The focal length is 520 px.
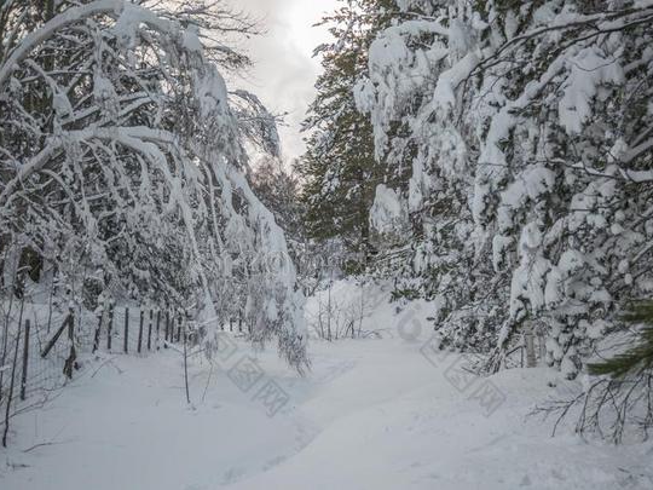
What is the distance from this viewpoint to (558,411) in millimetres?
6054

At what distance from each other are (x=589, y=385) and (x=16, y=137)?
997 cm

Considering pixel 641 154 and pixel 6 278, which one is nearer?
pixel 641 154

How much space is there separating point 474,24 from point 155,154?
432 centimetres

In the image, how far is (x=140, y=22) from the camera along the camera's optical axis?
5.98 metres

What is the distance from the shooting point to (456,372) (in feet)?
34.3

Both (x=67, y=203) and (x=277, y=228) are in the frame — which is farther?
(x=67, y=203)

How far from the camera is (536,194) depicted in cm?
491

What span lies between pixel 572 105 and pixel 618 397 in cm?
315

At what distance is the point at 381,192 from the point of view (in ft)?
39.2

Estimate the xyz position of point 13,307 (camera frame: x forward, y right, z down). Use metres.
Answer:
(11.09, -6.57, 1.32)

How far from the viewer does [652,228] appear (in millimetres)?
5159

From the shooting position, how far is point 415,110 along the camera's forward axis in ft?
30.9

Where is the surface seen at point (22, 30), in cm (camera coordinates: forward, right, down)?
(929, -536, -377)

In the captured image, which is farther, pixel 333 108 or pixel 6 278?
pixel 333 108

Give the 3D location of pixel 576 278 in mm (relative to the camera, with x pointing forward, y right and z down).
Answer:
(4795, 2312, 314)

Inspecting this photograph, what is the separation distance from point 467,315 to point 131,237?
24.4 feet

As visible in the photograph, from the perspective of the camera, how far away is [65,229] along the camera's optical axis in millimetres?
7775

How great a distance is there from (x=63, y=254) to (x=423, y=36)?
6788mm

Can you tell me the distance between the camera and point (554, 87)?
509 cm

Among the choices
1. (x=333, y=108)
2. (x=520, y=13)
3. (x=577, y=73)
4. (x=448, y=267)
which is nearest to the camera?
(x=577, y=73)

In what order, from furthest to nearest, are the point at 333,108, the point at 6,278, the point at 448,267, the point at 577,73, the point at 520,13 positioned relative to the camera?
the point at 333,108 > the point at 448,267 > the point at 6,278 > the point at 520,13 > the point at 577,73

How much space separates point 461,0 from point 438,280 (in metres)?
5.54
